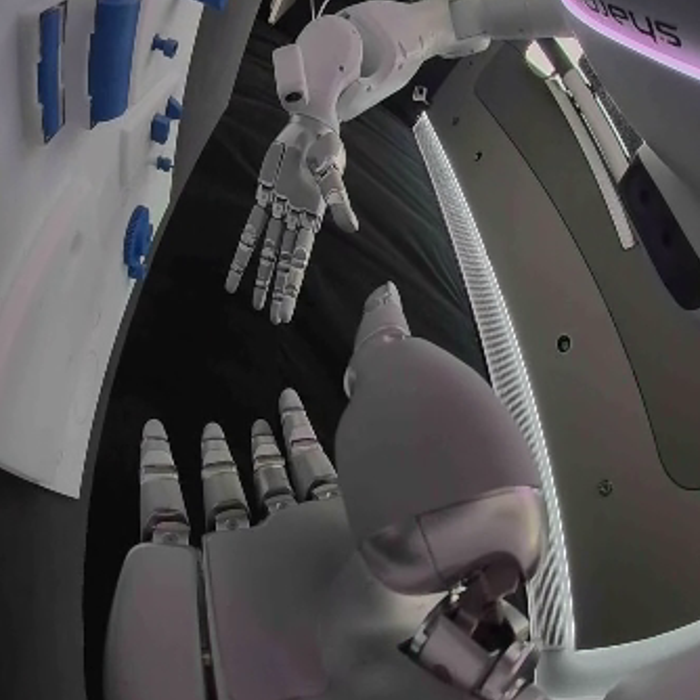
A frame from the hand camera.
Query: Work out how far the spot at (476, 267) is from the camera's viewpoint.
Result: 5.1 feet.
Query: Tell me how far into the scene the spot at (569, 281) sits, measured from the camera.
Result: 4.0 feet.
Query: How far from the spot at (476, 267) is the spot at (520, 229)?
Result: 1.1 feet.
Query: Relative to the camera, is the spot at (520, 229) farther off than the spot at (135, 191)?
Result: Yes.
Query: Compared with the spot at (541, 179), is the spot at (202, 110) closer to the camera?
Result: Yes.
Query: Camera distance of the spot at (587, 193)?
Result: 3.6 feet.
